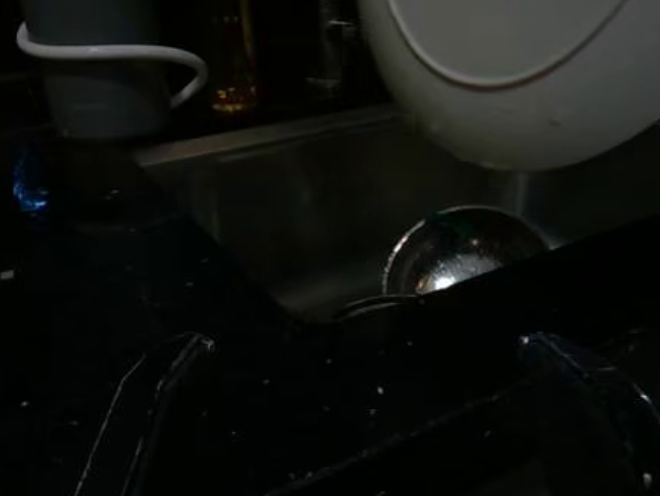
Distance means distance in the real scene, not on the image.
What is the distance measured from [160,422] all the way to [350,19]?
0.651m

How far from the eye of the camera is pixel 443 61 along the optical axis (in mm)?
348

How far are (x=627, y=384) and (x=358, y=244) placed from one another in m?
0.626

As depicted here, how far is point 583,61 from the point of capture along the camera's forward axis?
0.907 ft

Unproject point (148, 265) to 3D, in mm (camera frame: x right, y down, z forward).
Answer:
(-91, 9, 306)

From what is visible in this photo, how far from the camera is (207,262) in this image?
30.8 cm

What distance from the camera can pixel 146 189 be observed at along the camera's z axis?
42.9 cm

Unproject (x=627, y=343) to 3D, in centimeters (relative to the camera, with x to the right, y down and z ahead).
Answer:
(11.8, 3.8, 24.2)

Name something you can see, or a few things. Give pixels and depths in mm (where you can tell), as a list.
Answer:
- grey kettle [92, 26]: 516 mm
- plate [548, 26]
- metal bowl [458, 253]: 624 mm

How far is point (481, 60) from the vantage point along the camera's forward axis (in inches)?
12.81

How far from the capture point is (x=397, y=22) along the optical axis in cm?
37.7

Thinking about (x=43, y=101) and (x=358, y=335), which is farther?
(x=43, y=101)

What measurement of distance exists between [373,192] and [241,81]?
7.36 inches

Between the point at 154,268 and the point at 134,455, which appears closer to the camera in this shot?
the point at 134,455

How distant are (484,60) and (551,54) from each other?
0.139 feet

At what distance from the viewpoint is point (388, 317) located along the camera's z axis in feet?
0.823

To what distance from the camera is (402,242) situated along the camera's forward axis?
25.11 inches

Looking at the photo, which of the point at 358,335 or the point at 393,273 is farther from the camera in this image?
the point at 393,273
